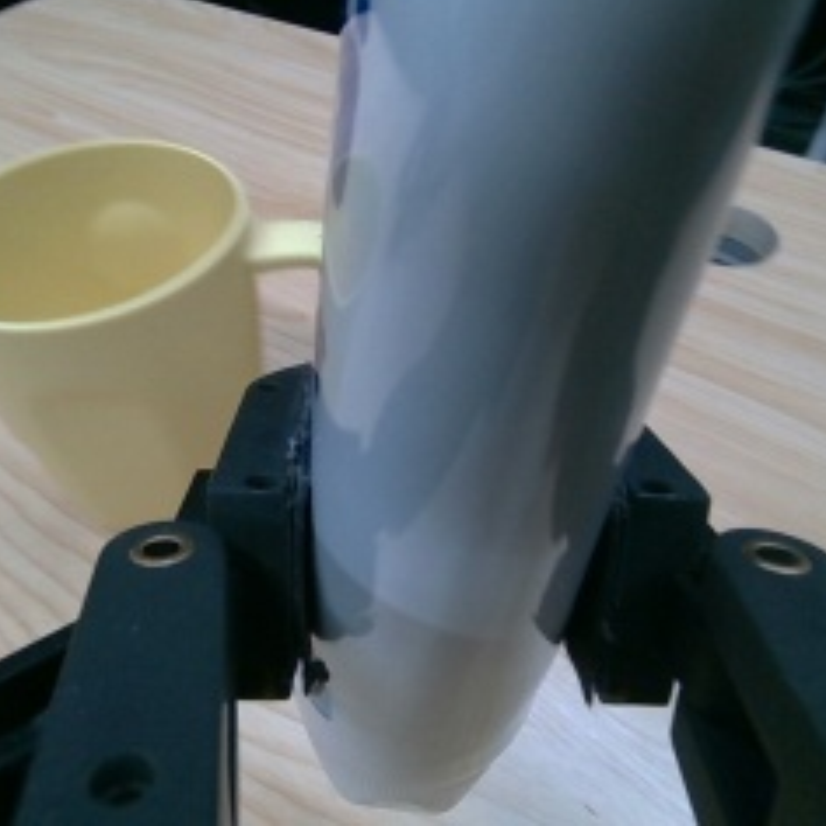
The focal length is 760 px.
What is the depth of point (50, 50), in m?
0.53
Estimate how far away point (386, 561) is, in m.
0.07
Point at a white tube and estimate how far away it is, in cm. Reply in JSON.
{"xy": [551, 110], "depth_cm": 4.5}
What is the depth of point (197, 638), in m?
0.06
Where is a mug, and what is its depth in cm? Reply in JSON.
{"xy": [89, 260], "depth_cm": 24.7}
